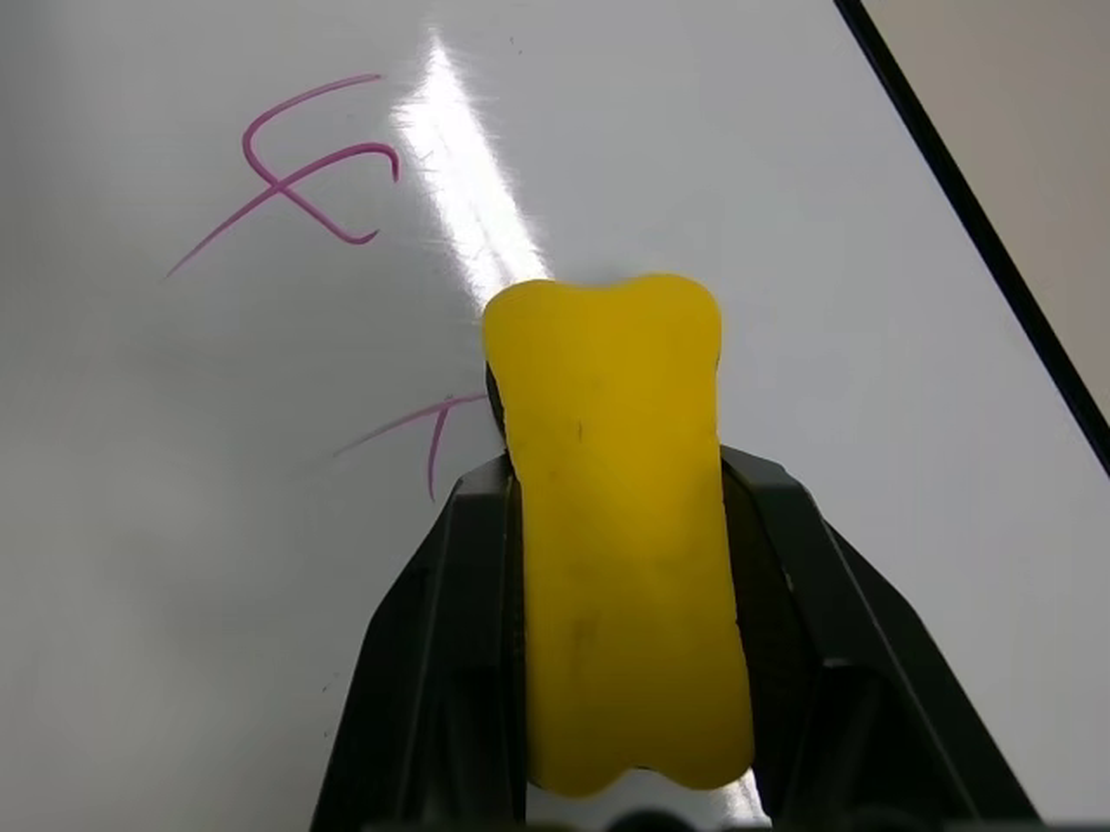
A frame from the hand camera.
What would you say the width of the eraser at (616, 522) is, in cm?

2.4 centimetres or so.

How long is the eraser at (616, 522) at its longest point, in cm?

It comes to about 5.9 centimetres.

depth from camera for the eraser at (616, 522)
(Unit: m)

The depth is 0.080 metres.

